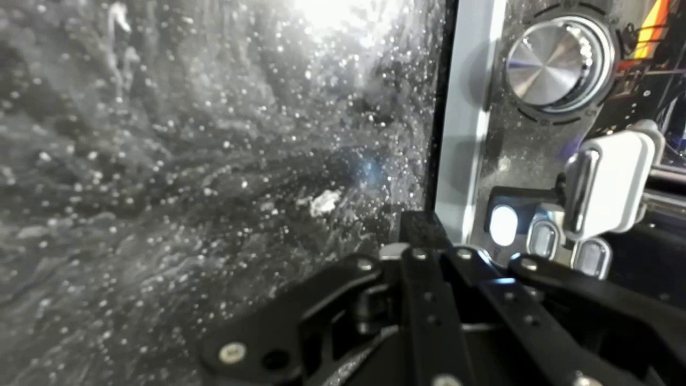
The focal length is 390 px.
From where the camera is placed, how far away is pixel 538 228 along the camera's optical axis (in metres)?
0.150

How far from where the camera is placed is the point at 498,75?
0.148 m

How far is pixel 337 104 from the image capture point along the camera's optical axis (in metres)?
0.150

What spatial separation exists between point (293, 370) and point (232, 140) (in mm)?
76

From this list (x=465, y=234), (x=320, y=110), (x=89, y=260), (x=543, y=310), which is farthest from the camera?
(x=465, y=234)

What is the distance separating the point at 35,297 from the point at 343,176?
4.23 inches

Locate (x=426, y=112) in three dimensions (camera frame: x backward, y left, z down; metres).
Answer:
(-0.178, -0.036, -0.037)

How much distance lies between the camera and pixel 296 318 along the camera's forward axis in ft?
0.314

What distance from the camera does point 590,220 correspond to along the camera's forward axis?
114mm

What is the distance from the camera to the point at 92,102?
106 mm

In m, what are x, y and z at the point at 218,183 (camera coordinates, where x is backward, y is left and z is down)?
(-0.133, 0.043, -0.004)

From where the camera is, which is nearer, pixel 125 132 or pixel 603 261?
pixel 125 132

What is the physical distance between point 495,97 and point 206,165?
11.0cm

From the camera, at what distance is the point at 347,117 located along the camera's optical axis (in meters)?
0.154

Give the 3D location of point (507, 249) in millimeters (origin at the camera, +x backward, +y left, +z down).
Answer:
(-162, -67, 23)

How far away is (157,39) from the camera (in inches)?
4.31

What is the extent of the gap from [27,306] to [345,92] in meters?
0.121

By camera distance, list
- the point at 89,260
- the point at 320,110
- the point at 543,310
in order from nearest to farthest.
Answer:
the point at 543,310 → the point at 89,260 → the point at 320,110

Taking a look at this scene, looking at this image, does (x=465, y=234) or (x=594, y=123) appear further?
(x=465, y=234)

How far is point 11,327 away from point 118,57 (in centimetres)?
8.1

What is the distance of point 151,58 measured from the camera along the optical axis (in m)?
0.110

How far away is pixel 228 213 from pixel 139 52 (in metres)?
0.057

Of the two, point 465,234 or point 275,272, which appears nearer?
point 275,272
